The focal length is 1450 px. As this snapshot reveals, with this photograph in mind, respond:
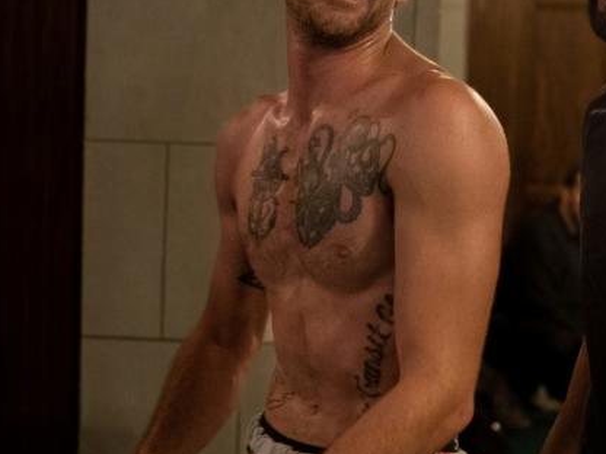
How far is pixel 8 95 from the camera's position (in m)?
3.17

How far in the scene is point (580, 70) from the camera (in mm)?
8116

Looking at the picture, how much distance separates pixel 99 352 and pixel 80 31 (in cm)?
71

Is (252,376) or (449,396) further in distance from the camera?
(252,376)

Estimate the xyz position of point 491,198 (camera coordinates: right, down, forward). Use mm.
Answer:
(227, -34, 1739)

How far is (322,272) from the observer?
6.15ft

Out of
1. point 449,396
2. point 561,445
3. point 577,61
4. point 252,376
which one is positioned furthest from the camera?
point 577,61

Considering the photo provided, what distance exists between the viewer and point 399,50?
6.40 feet

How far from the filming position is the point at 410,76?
6.14 feet

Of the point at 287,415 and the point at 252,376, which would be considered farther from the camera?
the point at 252,376

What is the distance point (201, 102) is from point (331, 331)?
4.46ft

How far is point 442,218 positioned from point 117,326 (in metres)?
1.61

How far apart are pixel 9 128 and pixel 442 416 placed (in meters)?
1.76

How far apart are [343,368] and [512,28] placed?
6490 mm

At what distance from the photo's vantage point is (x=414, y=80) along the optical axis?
1852mm

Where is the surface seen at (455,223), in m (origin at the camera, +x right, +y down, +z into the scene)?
(0.18, 0.00, 1.71)

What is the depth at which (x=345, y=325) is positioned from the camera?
6.08 ft

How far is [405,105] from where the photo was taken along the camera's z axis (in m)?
1.81

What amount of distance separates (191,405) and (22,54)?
1296 millimetres

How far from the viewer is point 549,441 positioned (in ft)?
6.52

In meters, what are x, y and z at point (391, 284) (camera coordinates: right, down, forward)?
(0.11, 0.07, 1.83)

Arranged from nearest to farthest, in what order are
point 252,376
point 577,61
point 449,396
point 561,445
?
1. point 449,396
2. point 561,445
3. point 252,376
4. point 577,61
